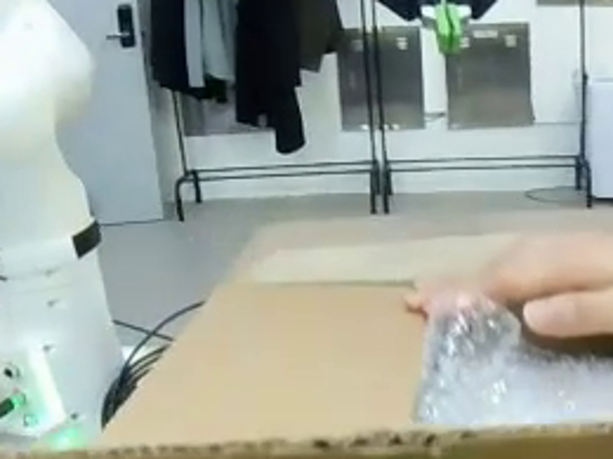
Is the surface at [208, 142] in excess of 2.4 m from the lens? Yes.
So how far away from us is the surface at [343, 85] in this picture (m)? 4.19 m.
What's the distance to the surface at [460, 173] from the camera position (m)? 4.22 m.
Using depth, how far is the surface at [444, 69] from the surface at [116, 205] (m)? 1.79 m.
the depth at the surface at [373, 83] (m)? 4.13 m.
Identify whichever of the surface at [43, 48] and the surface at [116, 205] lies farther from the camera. The surface at [116, 205].
